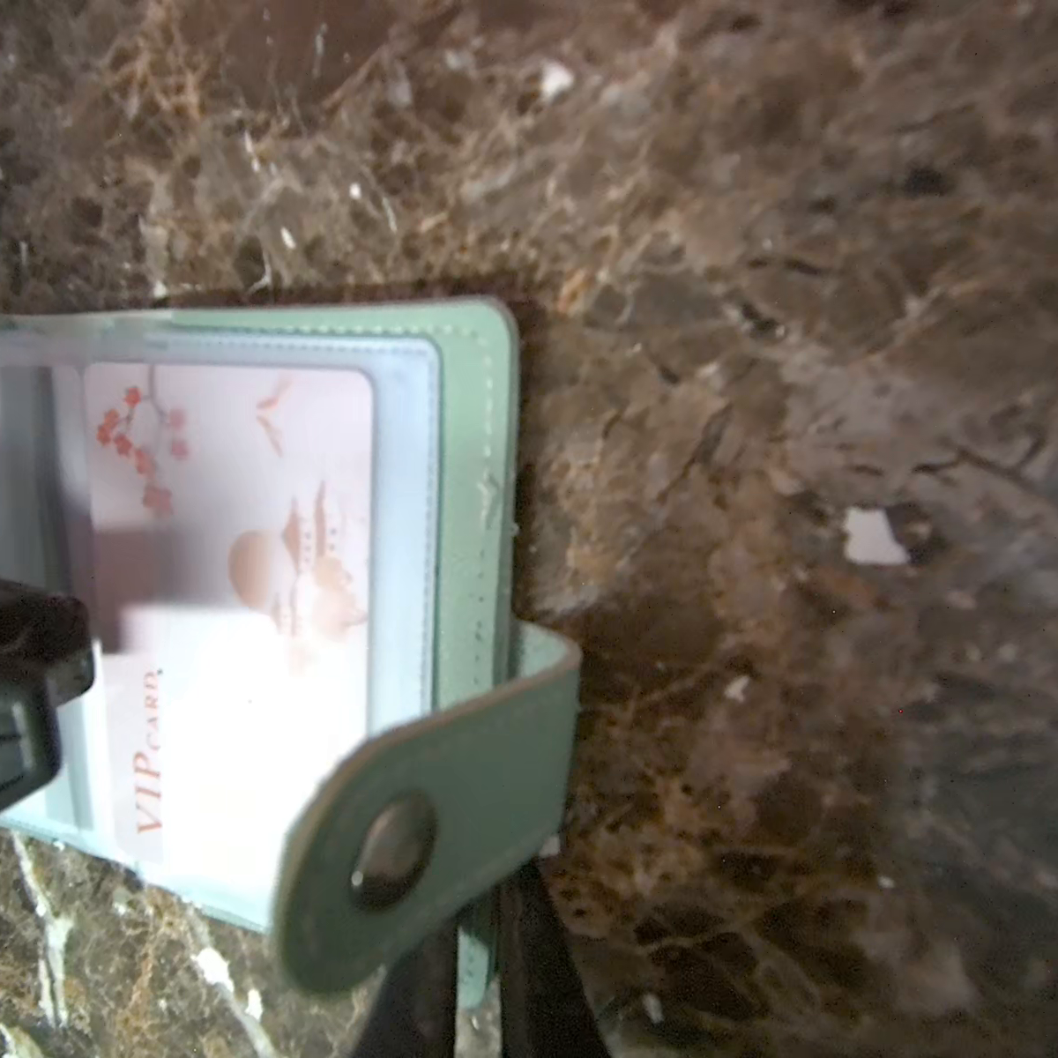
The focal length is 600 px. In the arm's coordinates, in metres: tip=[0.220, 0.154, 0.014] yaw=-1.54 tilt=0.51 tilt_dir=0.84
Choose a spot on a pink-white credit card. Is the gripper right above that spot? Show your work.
Pink-white credit card: at (232, 548)
Where the gripper would land: (468, 889)
Gap right in the picture: about -0.037 m
Gap up in the picture: about 0.050 m
Picture right, in the arm's axes = (cos(yaw), sin(yaw)) = (cos(-1.54), sin(-1.54)) = (0.031, -1.000)
Picture up, in the arm's axes = (-sin(yaw), cos(yaw)) = (1.000, 0.031)
Move = gap right * picture right + gap up * picture up = -0.037 * (0.031, -1.000) + 0.050 * (1.000, 0.031) = (0.049, 0.039) m
Target = tip + move = (0.220, 0.154) + (0.049, 0.039) = (0.269, 0.193) m
Distance to move = sqrt(0.049^2 + 0.039^2) = 0.063 m
Lined up (within 0.02 m)? 0.063 >= 0.02, so no
